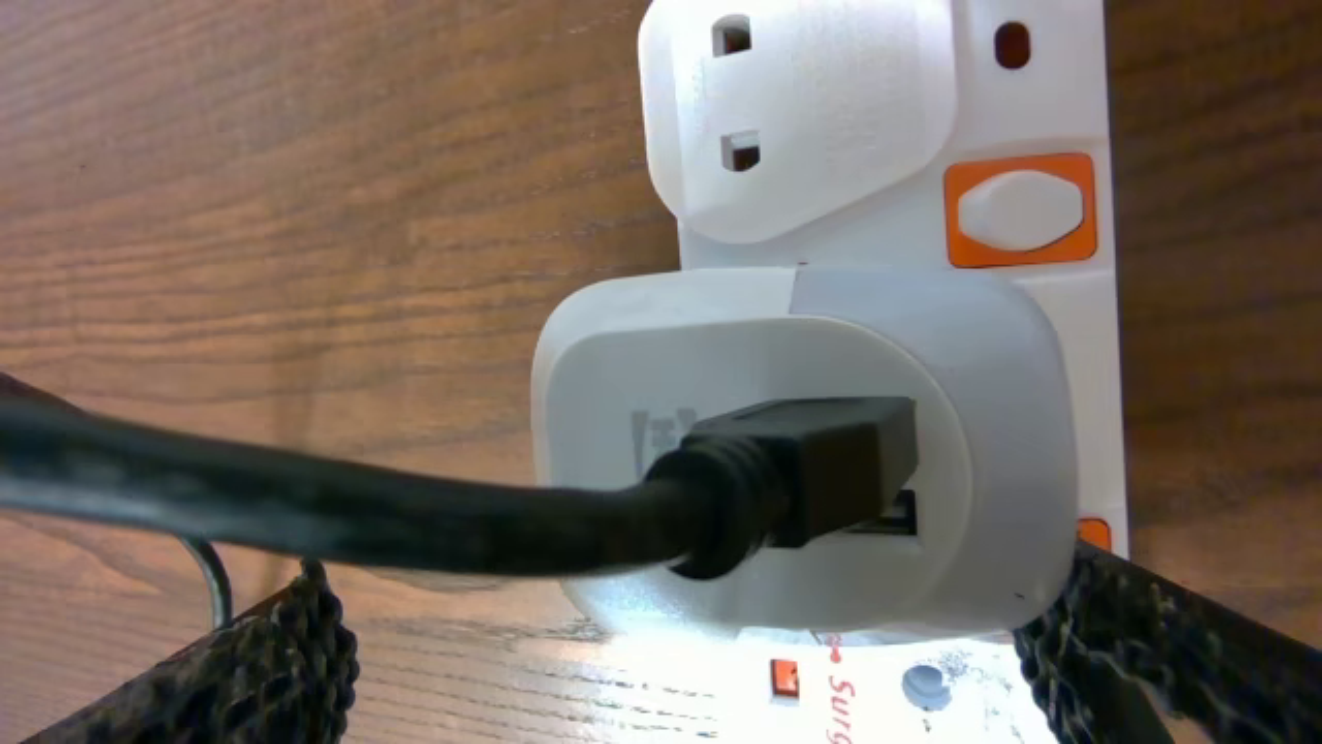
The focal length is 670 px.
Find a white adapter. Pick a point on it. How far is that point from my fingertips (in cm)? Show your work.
Where the fingertips would meet: pixel (653, 615), depth ≈ 9.5 cm
White adapter: pixel (878, 145), depth ≈ 9.7 cm
Ahead = object depth - fingertip depth = 9.7 - 9.5 = 0.2 cm
Right of the fingertips ≈ 3.3 cm
Down from the fingertips ≈ -6.7 cm
Distance = √(ahead² + right² + down²) = √(0.2² + 3.3² + (-6.7)²) = 7.5 cm
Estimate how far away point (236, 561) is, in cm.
20.1
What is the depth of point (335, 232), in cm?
17.6
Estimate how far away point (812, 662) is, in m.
0.110
